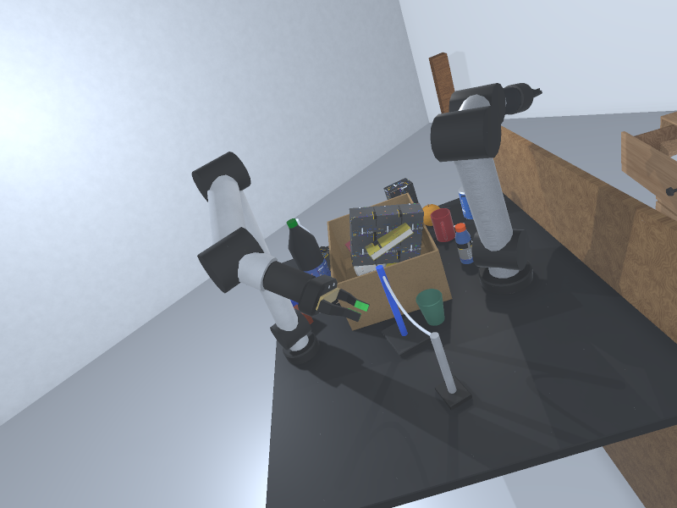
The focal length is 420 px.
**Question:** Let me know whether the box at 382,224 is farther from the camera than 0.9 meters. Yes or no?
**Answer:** yes

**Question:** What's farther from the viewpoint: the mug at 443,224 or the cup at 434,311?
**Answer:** the mug

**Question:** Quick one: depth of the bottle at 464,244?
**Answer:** 1.2 meters

